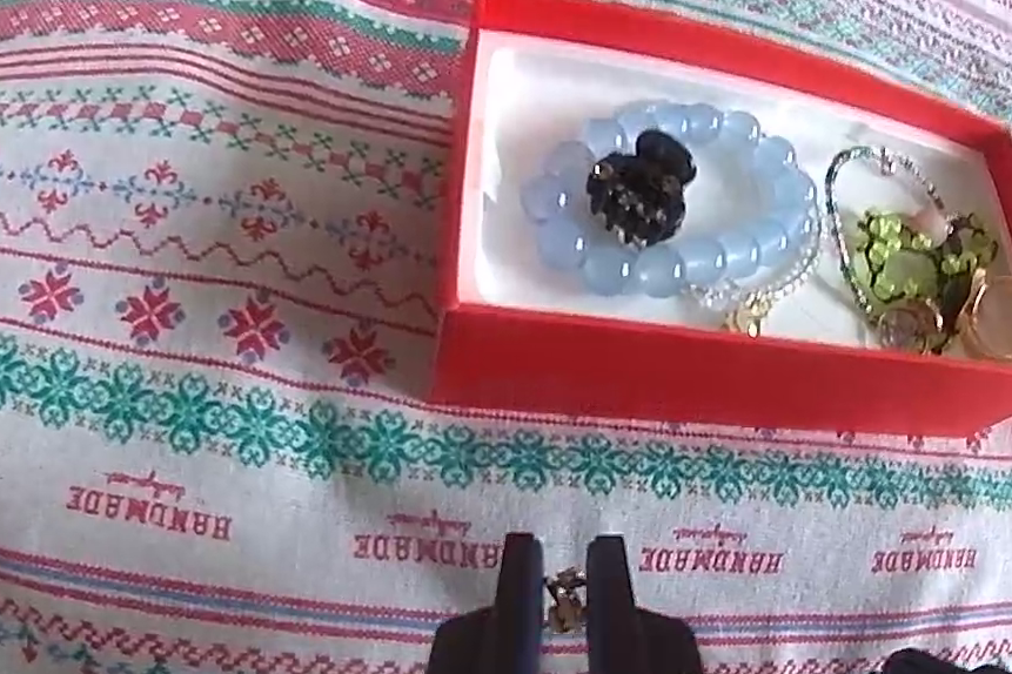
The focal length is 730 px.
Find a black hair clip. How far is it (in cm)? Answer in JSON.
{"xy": [638, 189], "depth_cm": 15.7}
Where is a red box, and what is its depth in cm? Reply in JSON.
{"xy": [743, 377], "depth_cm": 16.0}
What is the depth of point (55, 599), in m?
0.130
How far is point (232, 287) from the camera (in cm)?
16.3
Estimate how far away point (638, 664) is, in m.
0.083
